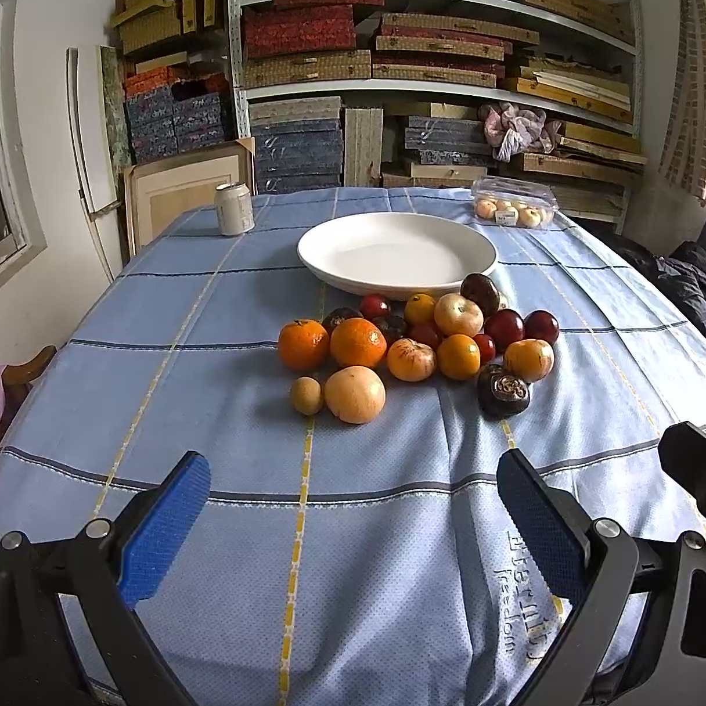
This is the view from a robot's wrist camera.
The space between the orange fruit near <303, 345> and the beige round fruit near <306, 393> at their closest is 3.0cm.
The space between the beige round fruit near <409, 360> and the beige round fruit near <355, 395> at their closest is 2.2cm.
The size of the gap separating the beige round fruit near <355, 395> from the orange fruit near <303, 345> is 3.4cm.
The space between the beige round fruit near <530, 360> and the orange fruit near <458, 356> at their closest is 2.4cm.
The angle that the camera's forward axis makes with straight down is 50 degrees.
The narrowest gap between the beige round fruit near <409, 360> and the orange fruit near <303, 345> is 5.1cm.
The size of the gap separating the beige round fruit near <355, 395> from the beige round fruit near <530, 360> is 10.8cm.
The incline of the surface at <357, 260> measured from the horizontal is 1 degree.
